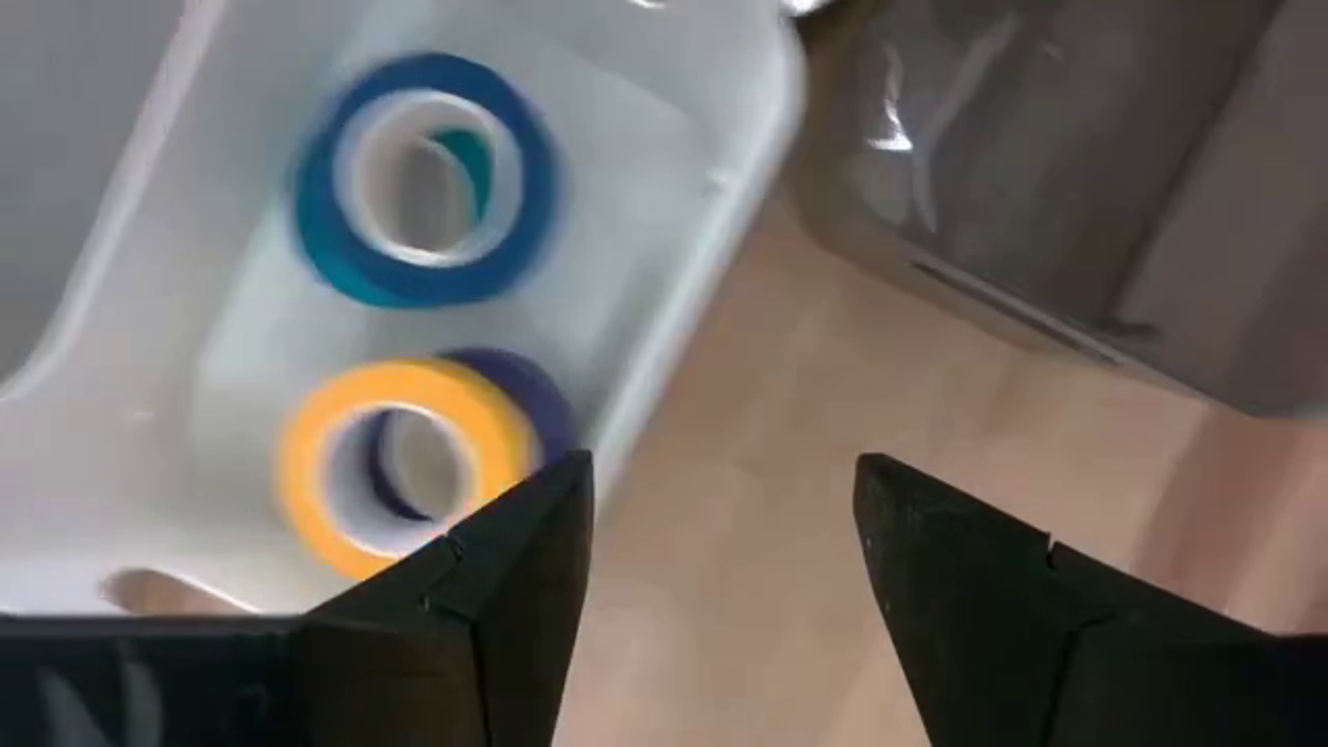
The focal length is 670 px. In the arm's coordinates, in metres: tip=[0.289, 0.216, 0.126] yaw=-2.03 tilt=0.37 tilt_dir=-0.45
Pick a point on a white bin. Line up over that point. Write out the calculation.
White bin: at (200, 333)
Spot straight below the gripper: (701, 443)
Error right in the picture ≈ -0.159 m
Error up in the picture ≈ 0.036 m
Picture right, in the arm's axes = (cos(yaw), sin(yaw)) = (cos(-2.03), sin(-2.03)) = (-0.443, -0.896)
Picture up, in the arm's axes = (-sin(yaw), cos(yaw)) = (0.896, -0.443)
Move = error right × picture right + error up × picture up = -0.159 × (-0.443, -0.896) + 0.036 × (0.896, -0.443) = (0.103, 0.127) m
New position = tip + move = (0.289, 0.216) + (0.103, 0.127) = (0.392, 0.343) m
Length of the move = √(0.103² + 0.127²) = 0.164 m
Lined up before the move (within 0.02 m)? 0.164 ≥ 0.02, so no
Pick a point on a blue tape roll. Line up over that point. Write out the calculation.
Blue tape roll: at (376, 279)
Spot straight below the gripper: (701, 443)
Error right in the picture ≈ -0.084 m
Error up in the picture ≈ 0.046 m
Picture right, in the arm's axes = (cos(yaw), sin(yaw)) = (cos(-2.03), sin(-2.03)) = (-0.443, -0.896)
Picture up, in the arm's axes = (-sin(yaw), cos(yaw)) = (0.896, -0.443)
Move = error right × picture right + error up × picture up = -0.084 × (-0.443, -0.896) + 0.046 × (0.896, -0.443) = (0.078, 0.055) m
New position = tip + move = (0.289, 0.216) + (0.078, 0.055) = (0.367, 0.271) m
Length of the move = √(0.078² + 0.055²) = 0.095 m
Lined up before the move (within 0.02 m)? 0.095 ≥ 0.02, so no
